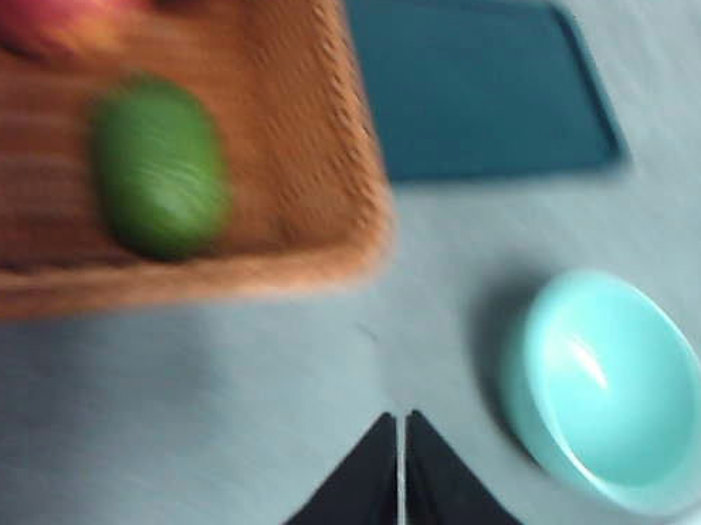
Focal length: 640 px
If I'm looking through this camera, how far away is the woven brown wicker basket @ (342, 134)? Tell me briefly. It's 30.8 centimetres away.
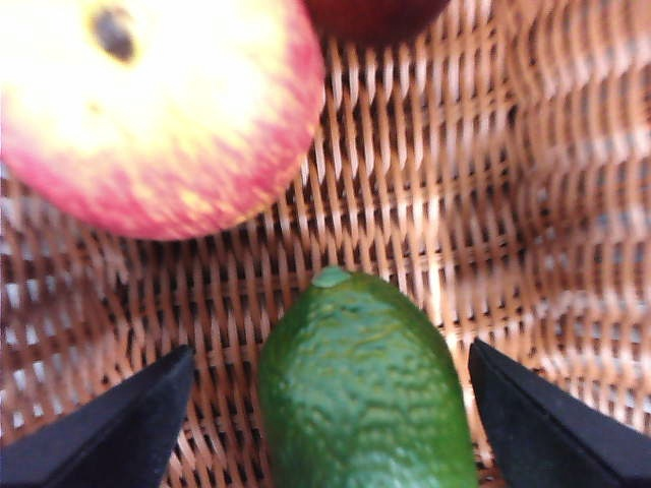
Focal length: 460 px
If I'm looking through this camera, how far away is the red-yellow apple @ (154, 113)? Tell me briefly. It's 7.9 centimetres away.
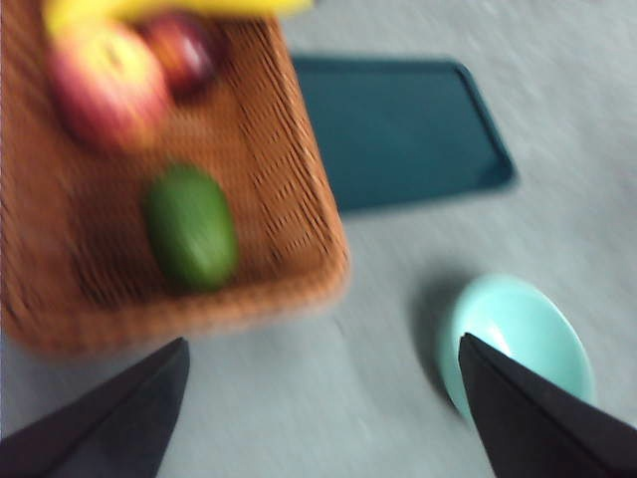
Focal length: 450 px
If I'm looking through this camera, how far away is the wicker basket @ (298, 198)? Tell me briefly. It's 32.1 centimetres away.
